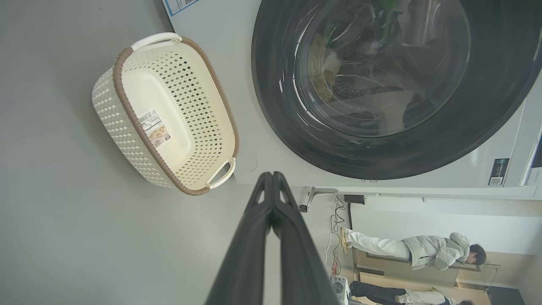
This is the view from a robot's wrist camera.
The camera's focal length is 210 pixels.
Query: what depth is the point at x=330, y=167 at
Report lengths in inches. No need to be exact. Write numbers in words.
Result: Nineteen inches.
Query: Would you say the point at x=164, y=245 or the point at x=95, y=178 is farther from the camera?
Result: The point at x=164, y=245.
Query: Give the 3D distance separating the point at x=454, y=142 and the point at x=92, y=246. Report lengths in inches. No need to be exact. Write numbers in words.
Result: Twenty-seven inches.
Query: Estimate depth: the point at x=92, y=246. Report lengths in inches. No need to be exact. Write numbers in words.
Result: Fourteen inches.
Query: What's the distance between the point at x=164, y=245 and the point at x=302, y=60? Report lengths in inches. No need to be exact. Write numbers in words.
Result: Twenty-one inches.
